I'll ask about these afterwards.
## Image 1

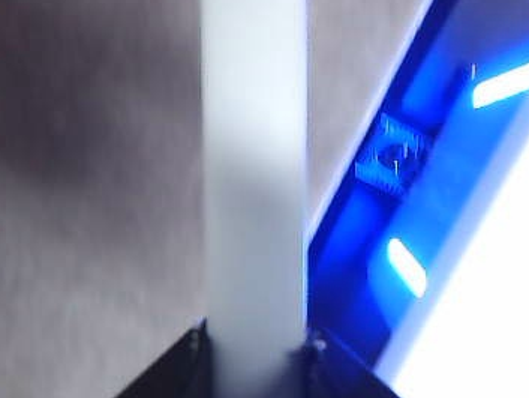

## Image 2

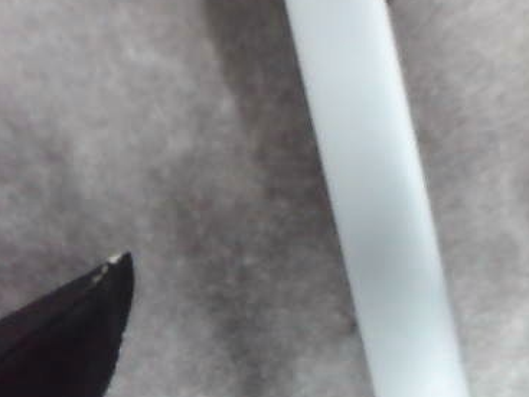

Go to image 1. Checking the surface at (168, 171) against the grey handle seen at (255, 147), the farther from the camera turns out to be the surface at (168, 171).
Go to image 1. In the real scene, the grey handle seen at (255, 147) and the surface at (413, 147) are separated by 0.770 m, point to point.
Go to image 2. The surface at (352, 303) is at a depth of 0.141 m.
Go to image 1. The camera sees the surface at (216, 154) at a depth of 0.111 m.
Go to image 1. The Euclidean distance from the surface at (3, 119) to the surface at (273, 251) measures 0.140 m.
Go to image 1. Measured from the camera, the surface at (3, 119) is 0.218 m away.
